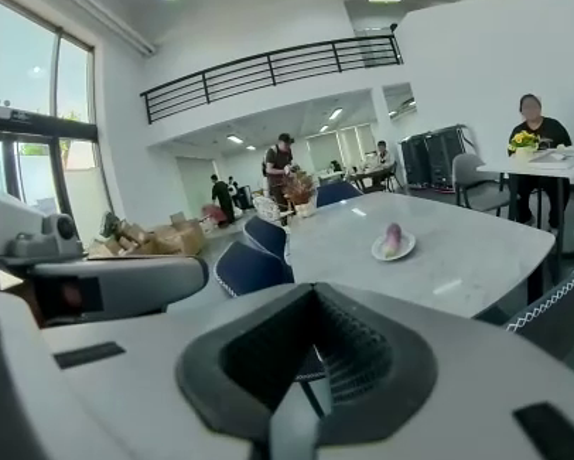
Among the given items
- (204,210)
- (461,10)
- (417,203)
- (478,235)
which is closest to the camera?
(478,235)

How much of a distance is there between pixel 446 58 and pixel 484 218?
367.6 centimetres

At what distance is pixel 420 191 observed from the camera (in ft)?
10.92

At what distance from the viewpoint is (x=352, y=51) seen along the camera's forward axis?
135.46 inches

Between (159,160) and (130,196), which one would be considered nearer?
(130,196)

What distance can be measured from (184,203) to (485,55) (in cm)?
679.1

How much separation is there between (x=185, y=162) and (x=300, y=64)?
410.5cm

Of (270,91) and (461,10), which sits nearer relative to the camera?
(461,10)

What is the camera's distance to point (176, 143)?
4963 mm

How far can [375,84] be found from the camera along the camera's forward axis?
3.49 meters

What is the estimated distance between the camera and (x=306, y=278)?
0.59 m

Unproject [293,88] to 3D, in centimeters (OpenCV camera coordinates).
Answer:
(6.4, -279.0, 366.1)

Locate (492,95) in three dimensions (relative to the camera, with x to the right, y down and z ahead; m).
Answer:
(2.772, -1.685, 1.710)

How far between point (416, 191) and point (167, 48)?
6162 mm

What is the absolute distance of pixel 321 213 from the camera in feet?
4.13

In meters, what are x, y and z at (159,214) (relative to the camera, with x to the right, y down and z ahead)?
(-2.731, -0.240, 4.337)

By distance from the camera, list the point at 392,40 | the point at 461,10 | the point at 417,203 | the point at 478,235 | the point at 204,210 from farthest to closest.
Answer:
the point at 204,210 → the point at 392,40 → the point at 461,10 → the point at 417,203 → the point at 478,235

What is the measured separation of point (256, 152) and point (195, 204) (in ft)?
8.74

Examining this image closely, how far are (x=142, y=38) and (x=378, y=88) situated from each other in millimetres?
5249

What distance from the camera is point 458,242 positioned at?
47.2 cm

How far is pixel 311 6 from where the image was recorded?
121.97 inches

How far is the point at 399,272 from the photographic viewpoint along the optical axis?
1.555 ft

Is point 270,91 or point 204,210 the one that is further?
point 204,210
